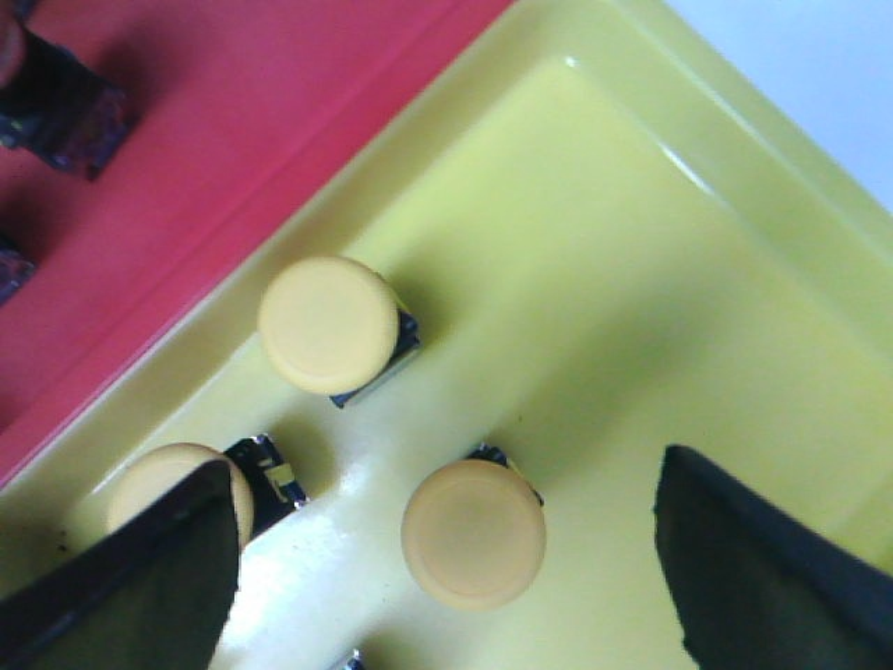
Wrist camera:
How far is the yellow plastic tray near x=634, y=268 from where the picture was taken? (in millimeters) Tell me briefly.
It's 258 mm away.
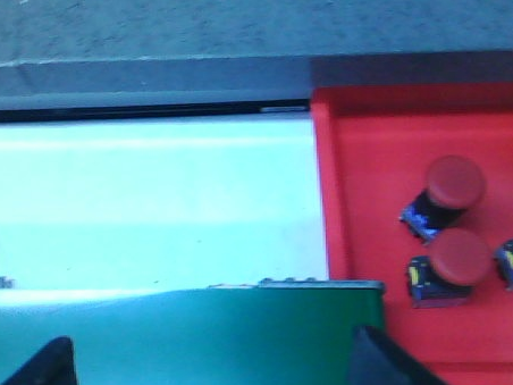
How far is the red tray near x=509, y=342 from where the picture was taken? (in millimeters) Tell me briefly.
It's 386 mm away.
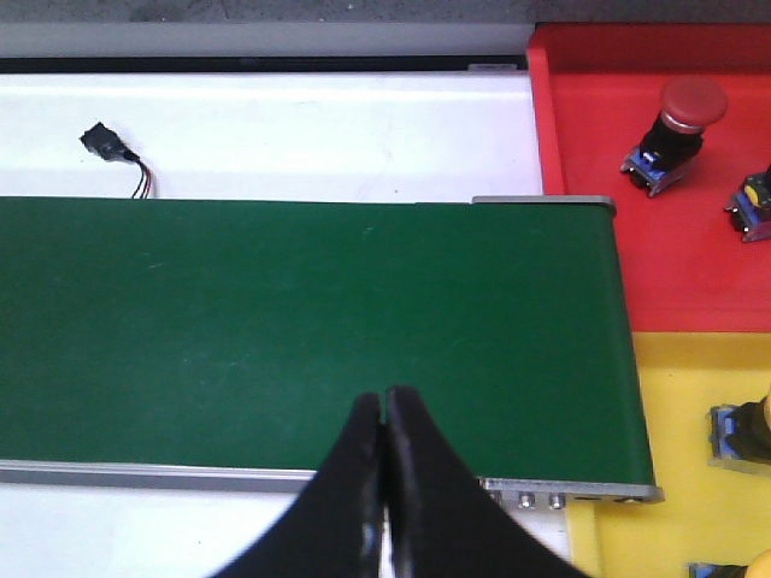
How far is the red plastic tray near x=692, y=276 from where the picture was taken? (in millimeters) Tell me briefly.
It's 368 mm away.
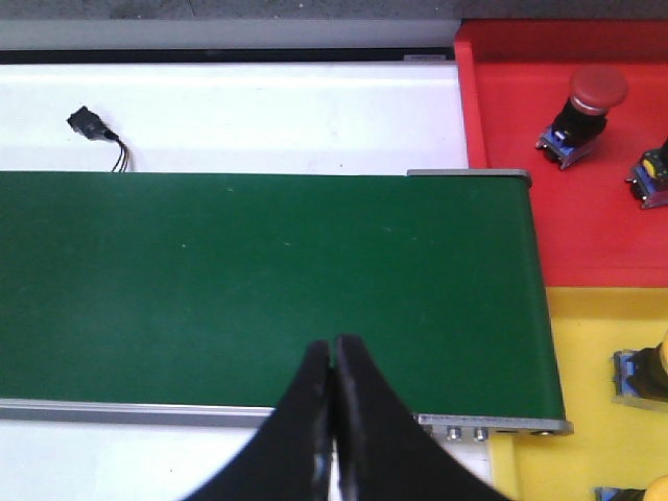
How far is the red plastic tray near x=597, y=237 from where the picture was taken? (in millimeters) Tell me briefly.
It's 369 mm away.
